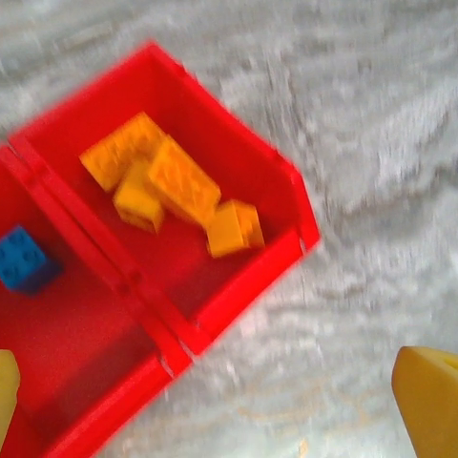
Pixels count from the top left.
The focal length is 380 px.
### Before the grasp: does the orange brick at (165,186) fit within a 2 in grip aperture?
yes

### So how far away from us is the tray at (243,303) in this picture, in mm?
roughly 246 mm

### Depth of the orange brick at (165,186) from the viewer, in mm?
roughly 250 mm

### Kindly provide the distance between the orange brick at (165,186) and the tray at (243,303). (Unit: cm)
roughly 9.3 cm

